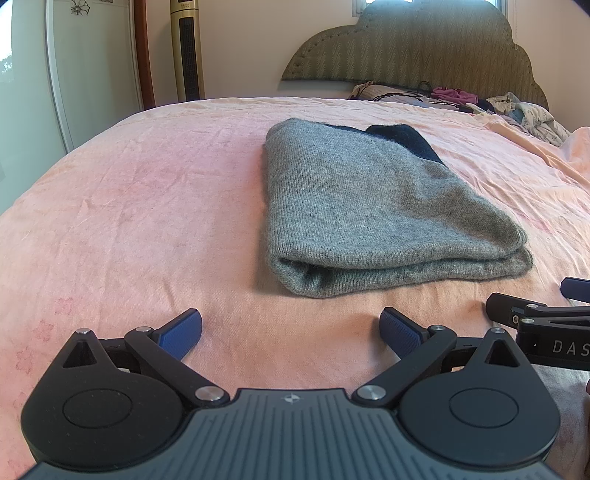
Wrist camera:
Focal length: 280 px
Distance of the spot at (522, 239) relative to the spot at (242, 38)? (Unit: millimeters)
1419

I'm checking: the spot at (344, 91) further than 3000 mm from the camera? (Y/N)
N.

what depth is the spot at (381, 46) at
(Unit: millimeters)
1095

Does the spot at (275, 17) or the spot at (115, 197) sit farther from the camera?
spot at (275, 17)

